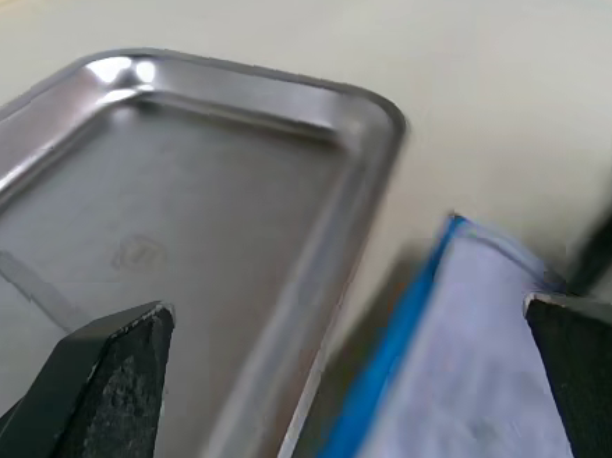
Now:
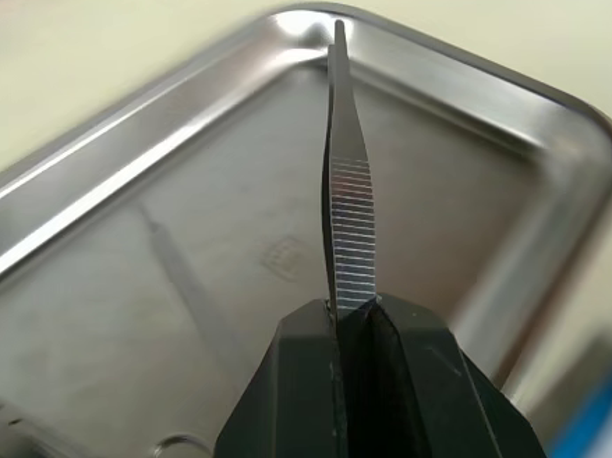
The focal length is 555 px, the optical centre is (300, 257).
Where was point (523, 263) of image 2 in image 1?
[339, 213]
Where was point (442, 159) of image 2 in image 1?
[256, 153]
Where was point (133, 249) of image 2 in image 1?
out of view
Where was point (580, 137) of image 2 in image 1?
[361, 113]
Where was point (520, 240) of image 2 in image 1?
[333, 197]
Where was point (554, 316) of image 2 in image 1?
[369, 240]
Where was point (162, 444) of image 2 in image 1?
hidden
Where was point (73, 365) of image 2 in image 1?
out of view
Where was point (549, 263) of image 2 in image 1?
[359, 207]
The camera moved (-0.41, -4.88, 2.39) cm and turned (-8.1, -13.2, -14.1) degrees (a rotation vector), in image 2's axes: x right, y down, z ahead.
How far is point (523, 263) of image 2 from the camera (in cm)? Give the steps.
In image 1: (339, 213)
Lens distortion: small
With the camera's turn undone = (339, 213) rotated by (8.1, 13.2, 14.1) degrees = (494, 157)
Shift in y = 157 - 263 = -106 px
Pixels from centre = 157 - 257 = -100 px
Depth = (focal length · move down - pixels from centre · move ahead) / shift = (555 · (-4.88) - (-100) · 2.39) / (-106) = (-2708.4 - (-239)) / (-106) = -2469.4 / (-106) = 23.3 cm
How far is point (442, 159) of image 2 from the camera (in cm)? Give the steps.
In image 1: (256, 153)
Lens distortion: small
With the camera's turn undone = (256, 153) rotated by (8.1, 13.2, 14.1) degrees = (423, 75)
Shift in y = 75 - 159 = -84 px
Pixels from centre = 75 - 257 = -182 px
Depth = (focal length · move down - pixels from centre · move ahead) / shift = (555 · (-4.88) - (-182) · 2.39) / (-84) = (-2708.4 - (-434.98)) / (-84) = -2273.42 / (-84) = 27.1 cm
